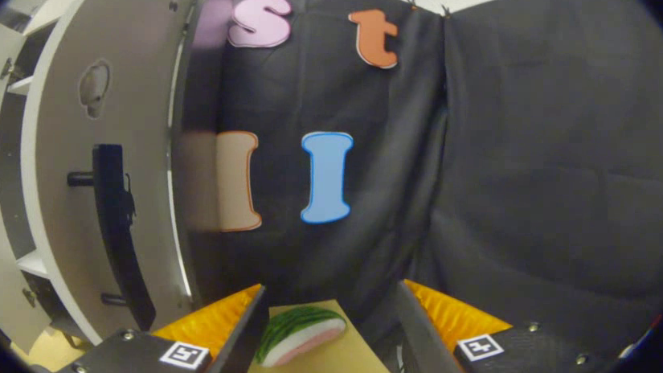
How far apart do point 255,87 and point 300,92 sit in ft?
0.429

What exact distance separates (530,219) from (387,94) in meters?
0.631

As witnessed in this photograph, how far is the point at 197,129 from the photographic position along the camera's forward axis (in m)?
0.397

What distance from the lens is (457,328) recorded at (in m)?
0.085

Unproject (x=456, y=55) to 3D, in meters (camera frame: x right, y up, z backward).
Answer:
(0.484, 0.565, -0.786)

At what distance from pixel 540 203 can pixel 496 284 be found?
31.2cm

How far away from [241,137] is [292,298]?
2.060 feet

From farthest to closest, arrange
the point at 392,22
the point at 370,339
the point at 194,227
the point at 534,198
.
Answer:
1. the point at 370,339
2. the point at 392,22
3. the point at 534,198
4. the point at 194,227

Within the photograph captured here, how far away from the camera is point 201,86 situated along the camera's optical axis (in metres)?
0.386

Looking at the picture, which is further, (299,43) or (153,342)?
(299,43)

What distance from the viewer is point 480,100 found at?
2.357ft

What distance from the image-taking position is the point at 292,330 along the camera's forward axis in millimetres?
557

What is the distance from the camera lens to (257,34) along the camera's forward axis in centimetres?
60.2

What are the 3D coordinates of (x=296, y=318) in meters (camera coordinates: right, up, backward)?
(-0.088, -0.395, -0.591)

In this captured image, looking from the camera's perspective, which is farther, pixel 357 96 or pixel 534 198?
pixel 357 96

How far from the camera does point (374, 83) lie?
2.521 feet

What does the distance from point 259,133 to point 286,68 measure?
229 mm

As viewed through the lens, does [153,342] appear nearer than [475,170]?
Yes

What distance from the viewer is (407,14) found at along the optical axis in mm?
769

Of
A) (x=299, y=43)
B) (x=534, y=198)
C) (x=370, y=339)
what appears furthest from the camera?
(x=370, y=339)

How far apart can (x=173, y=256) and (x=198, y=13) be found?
1.403 ft

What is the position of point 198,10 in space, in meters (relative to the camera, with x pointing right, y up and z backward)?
(-0.210, 0.316, -0.272)

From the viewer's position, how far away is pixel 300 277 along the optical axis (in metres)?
0.806
